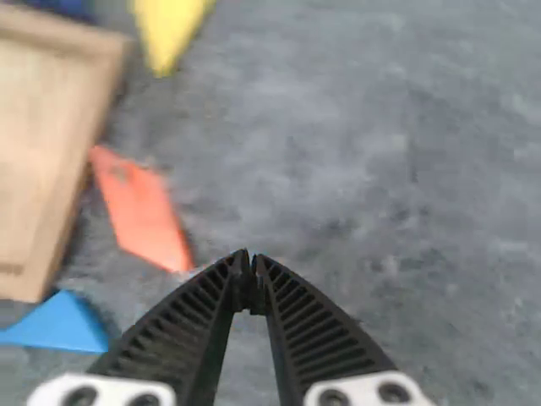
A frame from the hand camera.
(1) How far does the light blue triangle at column 58, row 323 lie from the point of view of this shot? Write numbers in words.
Solution: sixteen centimetres
(2) Could you estimate how far the orange parallelogram at column 139, row 211 is from the camera? Write numbers in words.
Solution: seventeen centimetres
(3) what depth is the spot at column 147, row 278 at
Write numbers in words.
Solution: seventeen centimetres
(4) Measure the straight-line distance from the spot at column 433, row 159 to the orange parallelogram at column 139, row 211. Write numbers in words.
Solution: fifteen centimetres
